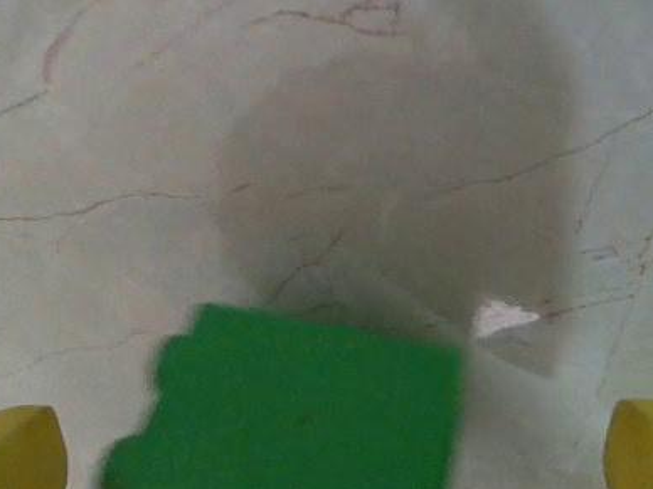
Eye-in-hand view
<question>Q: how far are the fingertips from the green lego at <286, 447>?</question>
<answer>1.0 centimetres.</answer>
